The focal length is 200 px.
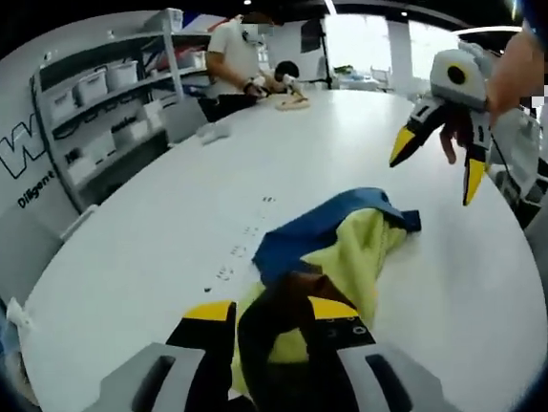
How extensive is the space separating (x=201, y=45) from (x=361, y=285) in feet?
12.765

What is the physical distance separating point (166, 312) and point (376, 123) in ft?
2.758

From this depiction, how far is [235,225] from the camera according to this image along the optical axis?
0.331 m

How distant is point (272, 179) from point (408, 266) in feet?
1.015

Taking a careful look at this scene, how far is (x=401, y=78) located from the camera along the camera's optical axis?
3.696 meters

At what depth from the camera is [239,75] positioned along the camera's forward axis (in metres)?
1.051

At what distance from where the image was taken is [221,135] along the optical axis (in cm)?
75.0

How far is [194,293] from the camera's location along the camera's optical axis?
0.766ft

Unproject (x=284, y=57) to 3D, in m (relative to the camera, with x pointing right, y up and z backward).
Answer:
(0.276, 3.683, -4.068)

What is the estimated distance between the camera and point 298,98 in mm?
1102

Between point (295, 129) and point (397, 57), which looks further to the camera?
point (397, 57)

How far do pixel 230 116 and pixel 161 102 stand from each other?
1.365 metres

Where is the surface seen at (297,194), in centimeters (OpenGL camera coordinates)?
(4.3, 2.1, -37.3)

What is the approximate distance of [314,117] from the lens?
2.651 ft

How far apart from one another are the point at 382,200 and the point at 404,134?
0.112m

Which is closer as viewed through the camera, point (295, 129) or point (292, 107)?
point (295, 129)

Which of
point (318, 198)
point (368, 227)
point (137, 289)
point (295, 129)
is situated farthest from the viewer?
point (295, 129)

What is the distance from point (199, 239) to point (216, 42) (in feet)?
4.094

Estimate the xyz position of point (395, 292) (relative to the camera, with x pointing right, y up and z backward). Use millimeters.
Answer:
(143, -102, -191)

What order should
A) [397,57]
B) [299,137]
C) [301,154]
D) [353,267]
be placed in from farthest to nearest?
[397,57], [299,137], [301,154], [353,267]

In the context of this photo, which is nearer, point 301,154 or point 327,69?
point 301,154

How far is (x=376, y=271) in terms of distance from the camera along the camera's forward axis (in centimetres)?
20.8

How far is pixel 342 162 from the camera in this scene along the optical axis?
44.9 centimetres
